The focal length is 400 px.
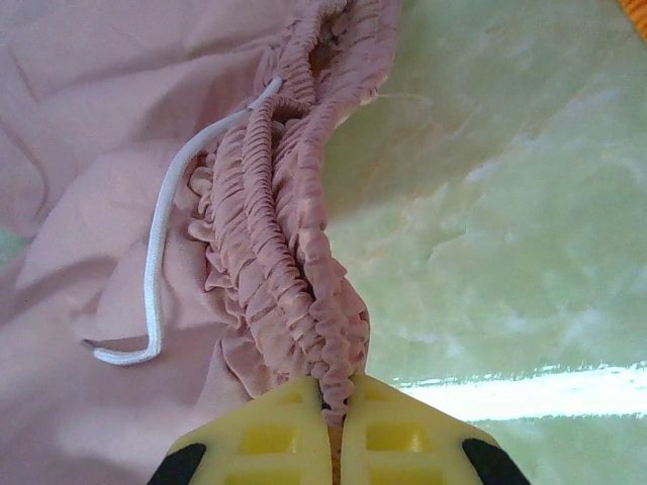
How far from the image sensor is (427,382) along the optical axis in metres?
0.233

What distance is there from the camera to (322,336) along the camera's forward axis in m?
0.090

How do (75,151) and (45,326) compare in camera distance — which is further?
(75,151)

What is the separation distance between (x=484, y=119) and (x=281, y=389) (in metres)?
0.170

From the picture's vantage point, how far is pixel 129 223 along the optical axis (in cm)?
21.4

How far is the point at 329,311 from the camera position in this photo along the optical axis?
9.1 centimetres

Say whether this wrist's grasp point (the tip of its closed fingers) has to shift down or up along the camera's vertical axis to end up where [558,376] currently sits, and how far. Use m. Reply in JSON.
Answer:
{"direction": "down", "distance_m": 0.030}

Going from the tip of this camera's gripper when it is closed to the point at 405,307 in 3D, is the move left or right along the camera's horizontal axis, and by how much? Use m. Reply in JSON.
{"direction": "right", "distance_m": 0.045}

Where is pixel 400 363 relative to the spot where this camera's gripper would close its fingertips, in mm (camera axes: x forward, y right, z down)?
(147, 44, 37)

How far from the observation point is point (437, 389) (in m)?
0.230

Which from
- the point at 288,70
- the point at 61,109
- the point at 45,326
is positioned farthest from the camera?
the point at 61,109

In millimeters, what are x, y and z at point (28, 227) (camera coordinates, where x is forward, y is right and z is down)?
(346, -265, -14)

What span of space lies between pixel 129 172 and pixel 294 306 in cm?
15.5

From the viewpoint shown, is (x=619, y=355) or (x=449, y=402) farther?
(x=449, y=402)

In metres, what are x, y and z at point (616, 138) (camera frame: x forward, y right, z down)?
(0.170, 0.126, -0.045)

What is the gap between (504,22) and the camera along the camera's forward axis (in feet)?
0.604

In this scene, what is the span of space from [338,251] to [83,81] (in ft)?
0.782

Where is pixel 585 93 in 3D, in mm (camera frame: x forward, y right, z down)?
(173, 115, -66)

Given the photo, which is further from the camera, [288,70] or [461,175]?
[461,175]

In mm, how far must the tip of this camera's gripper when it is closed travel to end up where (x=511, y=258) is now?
143

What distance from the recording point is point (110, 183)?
211mm

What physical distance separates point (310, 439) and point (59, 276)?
234 mm

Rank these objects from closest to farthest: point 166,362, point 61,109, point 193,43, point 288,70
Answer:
point 288,70
point 166,362
point 193,43
point 61,109

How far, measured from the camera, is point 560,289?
18.9 cm

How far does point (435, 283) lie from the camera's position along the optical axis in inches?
8.70

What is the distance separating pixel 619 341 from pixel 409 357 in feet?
0.343

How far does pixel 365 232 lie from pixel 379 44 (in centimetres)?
10.4
